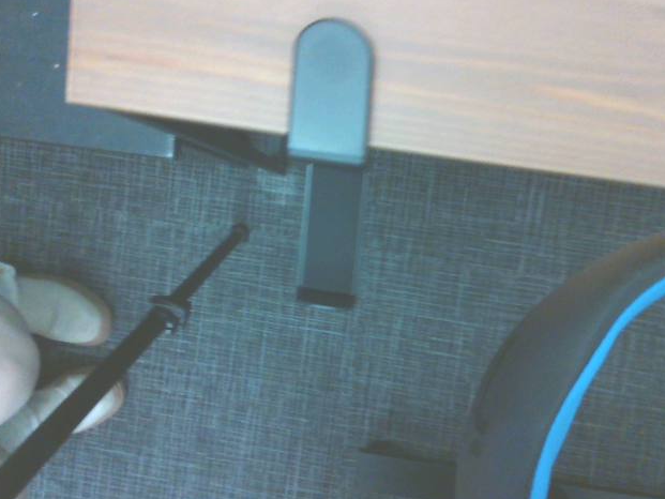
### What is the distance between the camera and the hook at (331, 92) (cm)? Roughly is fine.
I'd estimate 31 cm.

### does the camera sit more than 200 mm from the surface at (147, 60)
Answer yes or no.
yes

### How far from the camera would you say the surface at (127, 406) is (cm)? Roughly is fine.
116 cm from the camera.

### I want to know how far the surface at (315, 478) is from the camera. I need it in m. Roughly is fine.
It's 1.14 m away.

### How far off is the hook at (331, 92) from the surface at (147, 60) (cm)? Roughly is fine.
Around 9 cm.

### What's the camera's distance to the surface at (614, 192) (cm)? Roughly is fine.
The surface at (614, 192) sits about 105 cm away.

